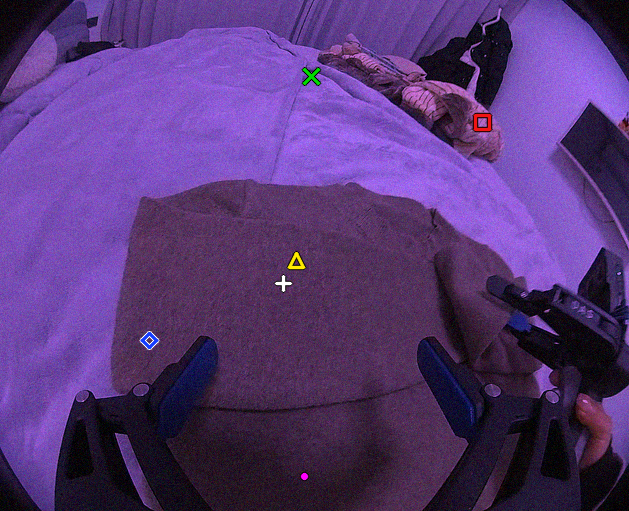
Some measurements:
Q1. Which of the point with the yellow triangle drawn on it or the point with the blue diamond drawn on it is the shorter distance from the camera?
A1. The point with the blue diamond drawn on it

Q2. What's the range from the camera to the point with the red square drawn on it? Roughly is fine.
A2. 0.43 m

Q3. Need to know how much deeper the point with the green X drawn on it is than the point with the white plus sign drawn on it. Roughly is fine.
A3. 0.29 m

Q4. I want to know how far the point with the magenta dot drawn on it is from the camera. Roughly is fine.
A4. 0.11 m

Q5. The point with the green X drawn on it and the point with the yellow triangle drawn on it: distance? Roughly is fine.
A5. 0.54 m

